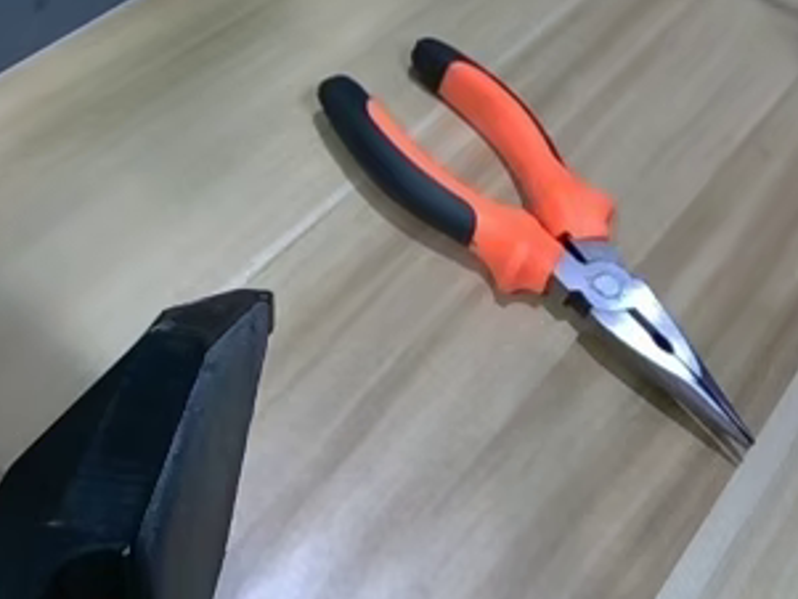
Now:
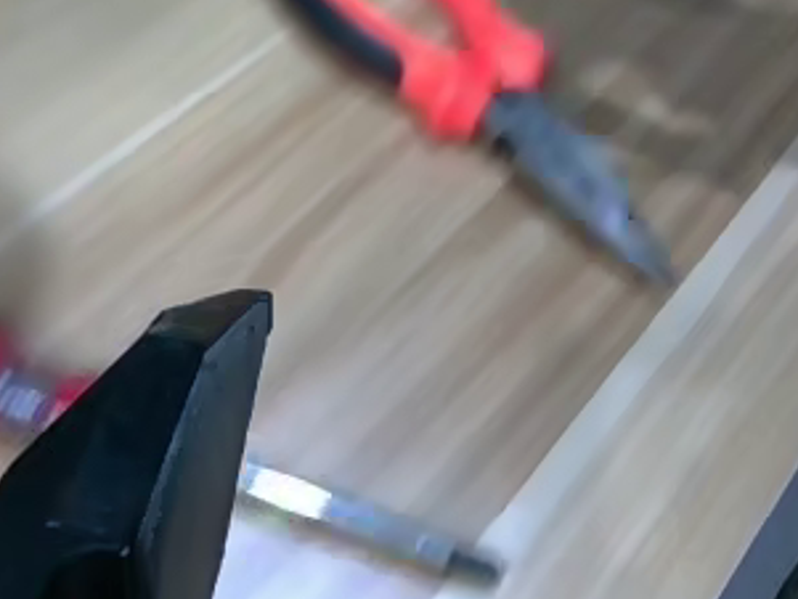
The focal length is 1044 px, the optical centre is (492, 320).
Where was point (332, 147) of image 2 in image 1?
[402, 305]
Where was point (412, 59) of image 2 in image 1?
[480, 209]
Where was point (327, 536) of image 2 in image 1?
out of view
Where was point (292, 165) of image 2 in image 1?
[364, 325]
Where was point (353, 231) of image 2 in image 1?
[428, 395]
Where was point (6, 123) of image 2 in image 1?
[76, 285]
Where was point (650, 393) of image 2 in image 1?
[731, 560]
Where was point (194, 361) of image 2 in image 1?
on the gripper
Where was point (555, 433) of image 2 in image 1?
out of view
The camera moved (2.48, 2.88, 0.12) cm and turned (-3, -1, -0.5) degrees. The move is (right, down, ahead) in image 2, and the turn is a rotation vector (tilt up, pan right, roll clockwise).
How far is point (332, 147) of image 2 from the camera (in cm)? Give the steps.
Same point in image 1: (402, 305)
Lens distortion: small
With the camera's turn undone = (402, 305) rotated by (3, 1, 0.5) degrees = (421, 250)
Shift in y = 250 - 147 = 103 px
Pixels from centre = 250 - 320 = -70 px
Depth = (focal length · move down - pixels from centre · move ahead) / shift = (1044 · 2.88 - (-70) · 0.12) / 103 = (3006.72 - (-8.4)) / 103 = 3015.12 / 103 = 29.3 cm
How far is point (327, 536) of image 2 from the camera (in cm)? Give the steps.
Same point in image 1: out of view, so can't triangulate
Estimated depth ≈ 23.4 cm
